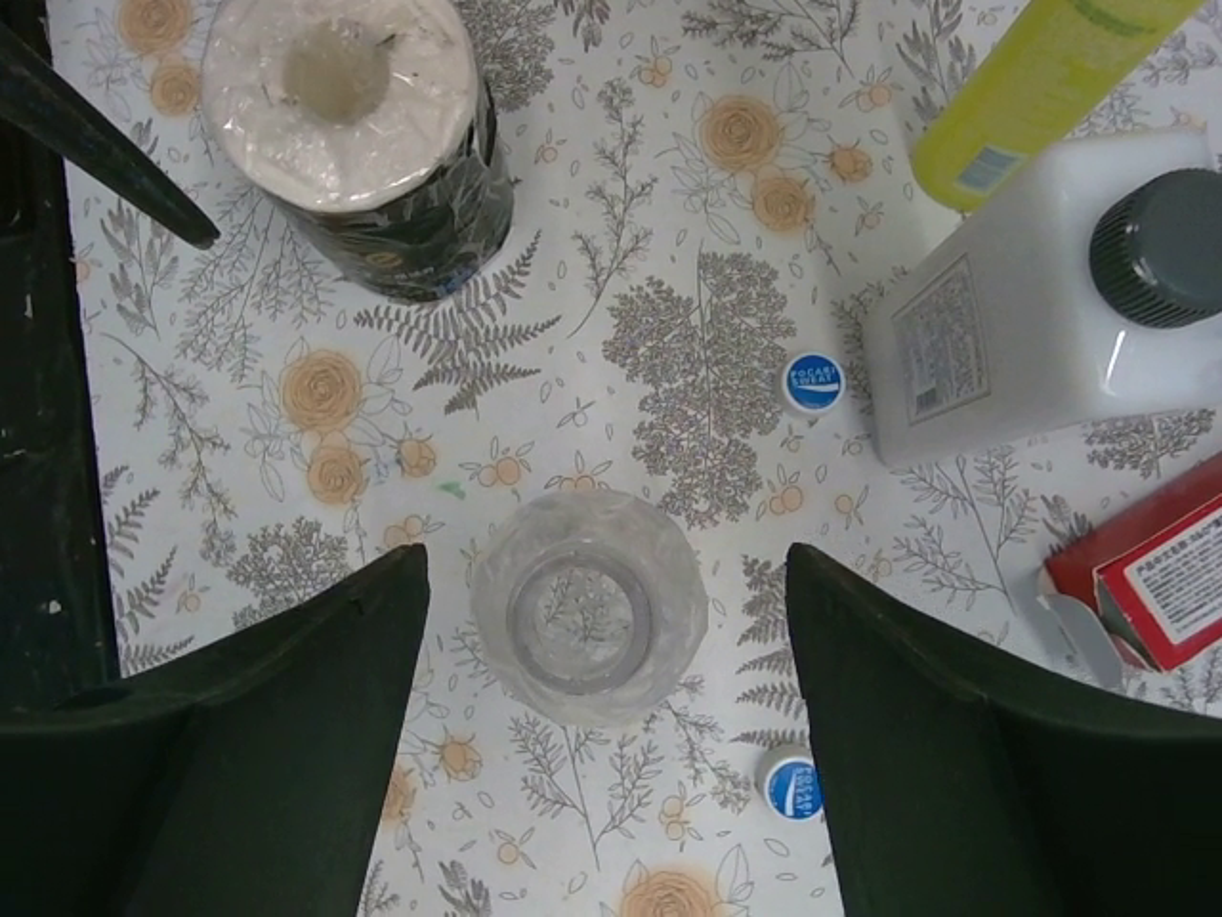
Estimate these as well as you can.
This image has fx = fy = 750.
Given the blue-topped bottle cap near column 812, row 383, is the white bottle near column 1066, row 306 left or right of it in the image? Right
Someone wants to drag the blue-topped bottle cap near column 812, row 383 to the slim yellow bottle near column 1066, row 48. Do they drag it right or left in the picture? Right
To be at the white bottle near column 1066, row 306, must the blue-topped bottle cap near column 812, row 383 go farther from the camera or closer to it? Closer
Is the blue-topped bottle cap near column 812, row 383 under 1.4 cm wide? No
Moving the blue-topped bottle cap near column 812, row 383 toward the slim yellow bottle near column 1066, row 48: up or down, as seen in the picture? Up
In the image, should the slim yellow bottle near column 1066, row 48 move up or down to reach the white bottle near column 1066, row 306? Down
